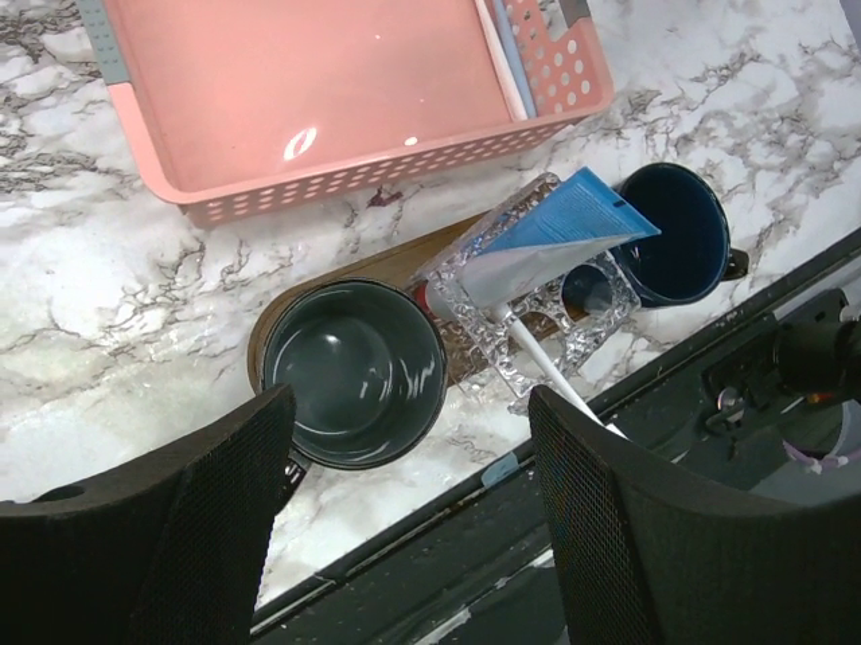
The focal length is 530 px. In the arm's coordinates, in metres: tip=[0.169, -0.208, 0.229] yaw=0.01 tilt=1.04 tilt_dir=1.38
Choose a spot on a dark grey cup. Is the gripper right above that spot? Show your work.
Dark grey cup: at (353, 374)
Going straight down, the gripper lands at: (325, 397)
Error right in the image ≈ 0.017 m
Error up in the image ≈ 0.015 m
Image right, in the arm's axes = (cos(yaw), sin(yaw)) = (cos(0.01), sin(0.01)) = (1.000, 0.010)
Image up, in the arm's axes = (-sin(yaw), cos(yaw)) = (-0.010, 1.000)
Move = error right × image right + error up × image up = 0.017 × (1.000, 0.010) + 0.015 × (-0.010, 1.000) = (0.017, 0.015) m
Target = tip + move = (0.169, -0.208) + (0.017, 0.015) = (0.186, -0.193) m
Length of the move = √(0.017² + 0.015²) = 0.023 m
Lined up (within 0.02 m)? 0.023 ≥ 0.02, so no
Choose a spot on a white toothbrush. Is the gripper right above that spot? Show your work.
White toothbrush: at (540, 356)
Going straight down, the gripper lands at: (325, 397)
Error right in the image ≈ 0.104 m
Error up in the image ≈ 0.022 m
Image right, in the arm's axes = (cos(yaw), sin(yaw)) = (cos(0.01), sin(0.01)) = (1.000, 0.010)
Image up, in the arm's axes = (-sin(yaw), cos(yaw)) = (-0.010, 1.000)
Move = error right × image right + error up × image up = 0.104 × (1.000, 0.010) + 0.022 × (-0.010, 1.000) = (0.104, 0.023) m
Target = tip + move = (0.169, -0.208) + (0.104, 0.023) = (0.273, -0.185) m
Length of the move = √(0.104² + 0.023²) = 0.107 m
Lined up (within 0.02 m)? 0.107 ≥ 0.02, so no
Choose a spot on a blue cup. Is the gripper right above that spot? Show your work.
Blue cup: at (673, 229)
Going straight down, the gripper lands at: (325, 397)
Error right in the image ≈ 0.229 m
Error up in the image ≈ 0.117 m
Image right, in the arm's axes = (cos(yaw), sin(yaw)) = (cos(0.01), sin(0.01)) = (1.000, 0.010)
Image up, in the arm's axes = (-sin(yaw), cos(yaw)) = (-0.010, 1.000)
Move = error right × image right + error up × image up = 0.229 × (1.000, 0.010) + 0.117 × (-0.010, 1.000) = (0.228, 0.119) m
Target = tip + move = (0.169, -0.208) + (0.228, 0.119) = (0.397, -0.089) m
Length of the move = √(0.228² + 0.119²) = 0.257 m
Lined up (within 0.02 m)? 0.257 ≥ 0.02, so no
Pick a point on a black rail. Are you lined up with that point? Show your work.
Black rail: at (444, 565)
Going straight down, the gripper lands at: (325, 397)
Error right in the image ≈ 0.092 m
Error up in the image ≈ -0.118 m
Image right, in the arm's axes = (cos(yaw), sin(yaw)) = (cos(0.01), sin(0.01)) = (1.000, 0.010)
Image up, in the arm's axes = (-sin(yaw), cos(yaw)) = (-0.010, 1.000)
Move = error right × image right + error up × image up = 0.092 × (1.000, 0.010) + (-0.118) × (-0.010, 1.000) = (0.093, -0.117) m
Target = tip + move = (0.169, -0.208) + (0.093, -0.117) = (0.262, -0.325) m
Length of the move = √(0.093² + (-0.117)²) = 0.149 m
Lined up (within 0.02 m)? 0.149 ≥ 0.02, so no
